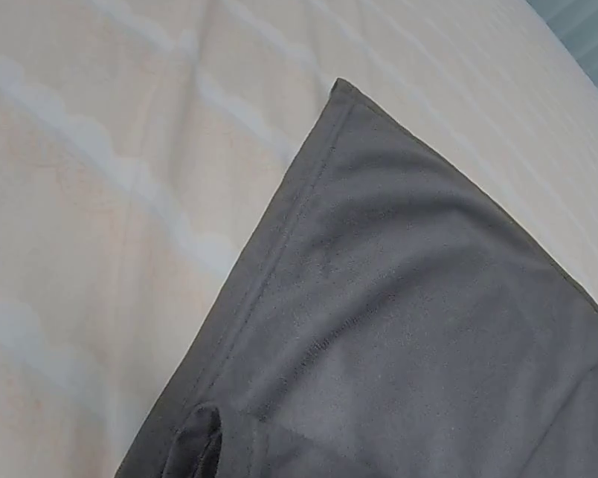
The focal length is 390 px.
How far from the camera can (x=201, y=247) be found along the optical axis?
0.16m

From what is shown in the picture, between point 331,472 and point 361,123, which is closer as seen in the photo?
point 331,472

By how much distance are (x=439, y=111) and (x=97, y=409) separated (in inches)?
12.57

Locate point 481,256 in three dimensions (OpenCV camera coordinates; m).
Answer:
(0.122, 0.009, 0.243)

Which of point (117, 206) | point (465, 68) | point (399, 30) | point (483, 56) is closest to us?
point (117, 206)

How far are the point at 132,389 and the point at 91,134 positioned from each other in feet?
0.36

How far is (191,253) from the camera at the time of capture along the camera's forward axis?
16.0 centimetres

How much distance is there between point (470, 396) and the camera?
0.19m

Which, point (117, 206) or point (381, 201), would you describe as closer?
point (117, 206)

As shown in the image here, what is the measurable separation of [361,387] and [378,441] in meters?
0.03

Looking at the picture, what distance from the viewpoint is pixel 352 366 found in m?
0.16

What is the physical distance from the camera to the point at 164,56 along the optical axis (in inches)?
7.91

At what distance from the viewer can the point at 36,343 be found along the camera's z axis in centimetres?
11.8

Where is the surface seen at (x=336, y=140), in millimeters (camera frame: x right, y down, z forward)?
(21, -58, 227)

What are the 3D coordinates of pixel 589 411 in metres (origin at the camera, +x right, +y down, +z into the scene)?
(0.234, 0.131, 0.235)

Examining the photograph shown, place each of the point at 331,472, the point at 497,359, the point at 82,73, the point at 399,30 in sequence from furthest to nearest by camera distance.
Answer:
the point at 399,30 > the point at 497,359 > the point at 82,73 > the point at 331,472

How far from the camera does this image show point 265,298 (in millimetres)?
162

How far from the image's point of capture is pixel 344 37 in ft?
0.97

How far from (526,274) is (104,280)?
0.28 m

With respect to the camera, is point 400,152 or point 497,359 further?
point 400,152

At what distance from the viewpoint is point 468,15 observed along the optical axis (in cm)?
50.6

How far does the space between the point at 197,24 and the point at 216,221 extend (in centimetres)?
13.3

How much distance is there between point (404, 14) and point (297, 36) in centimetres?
18.4
